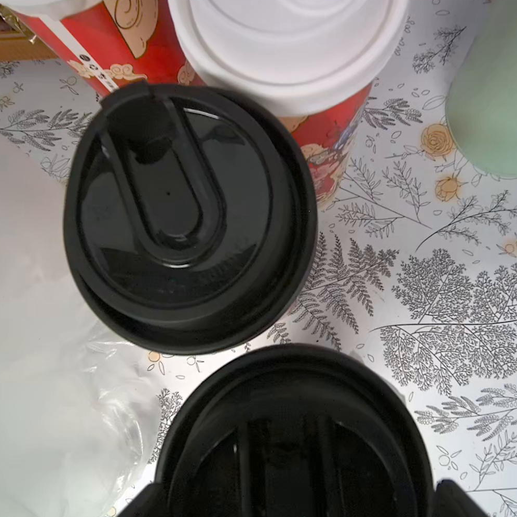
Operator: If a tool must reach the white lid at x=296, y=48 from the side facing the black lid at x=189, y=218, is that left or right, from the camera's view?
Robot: Left
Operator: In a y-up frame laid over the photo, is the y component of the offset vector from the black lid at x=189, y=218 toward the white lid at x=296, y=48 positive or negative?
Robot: Positive
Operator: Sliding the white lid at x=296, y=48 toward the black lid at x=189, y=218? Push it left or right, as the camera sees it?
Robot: Left
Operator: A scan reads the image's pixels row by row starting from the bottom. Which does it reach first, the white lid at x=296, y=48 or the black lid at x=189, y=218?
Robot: The black lid
